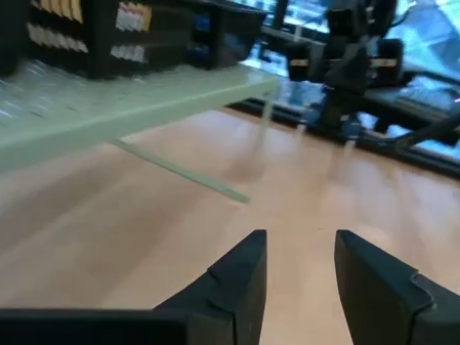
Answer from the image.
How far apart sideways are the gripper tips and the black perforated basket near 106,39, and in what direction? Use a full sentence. The off-center distance of the black perforated basket near 106,39 from the gripper centerline is 10.1 centimetres to the left.
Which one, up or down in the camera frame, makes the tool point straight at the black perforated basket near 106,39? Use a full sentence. Per the wrist feed, pointing the jaws at the black perforated basket near 106,39 needs a move up.
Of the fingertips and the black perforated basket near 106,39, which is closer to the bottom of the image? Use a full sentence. The fingertips are closer to the bottom edge than the black perforated basket near 106,39.
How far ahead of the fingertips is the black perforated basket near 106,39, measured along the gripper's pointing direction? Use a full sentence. For the fingertips to be even with the black perforated basket near 106,39, the arm must advance 10.3 centimetres.
